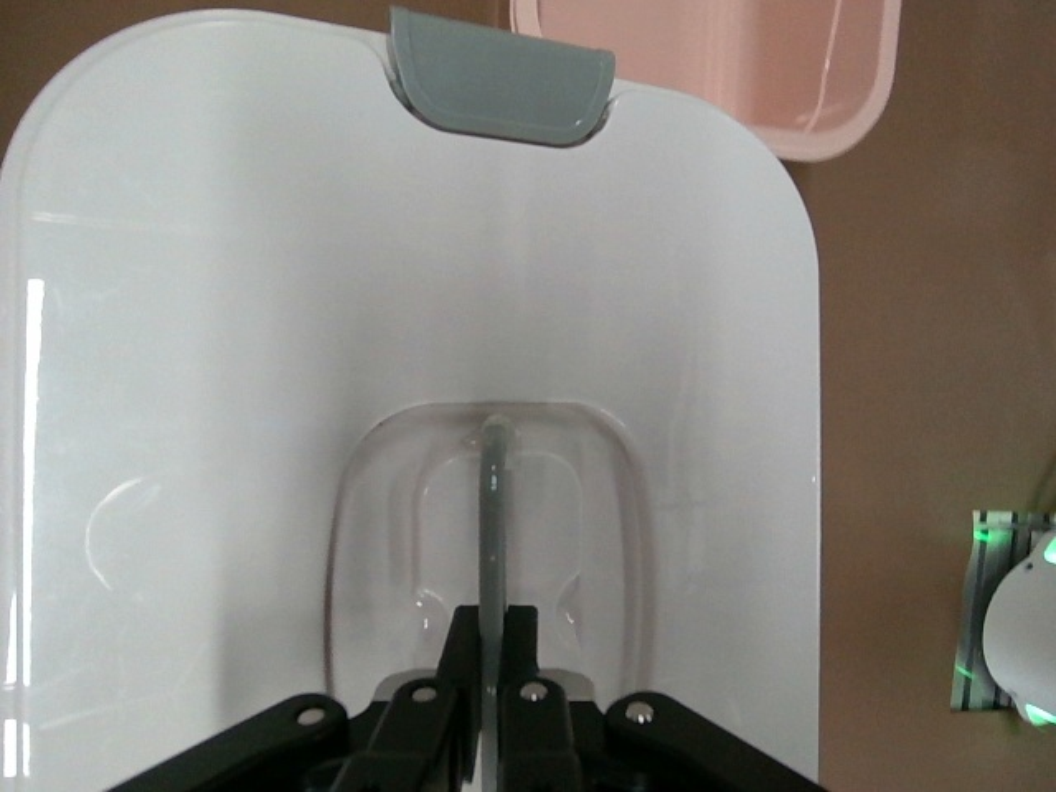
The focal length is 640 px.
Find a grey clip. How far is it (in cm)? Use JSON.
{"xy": [471, 78], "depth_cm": 17.9}
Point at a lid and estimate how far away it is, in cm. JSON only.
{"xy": [258, 263], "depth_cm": 16.8}
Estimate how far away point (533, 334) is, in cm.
19.1
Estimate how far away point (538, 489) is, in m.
0.195
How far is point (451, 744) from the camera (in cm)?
11.3
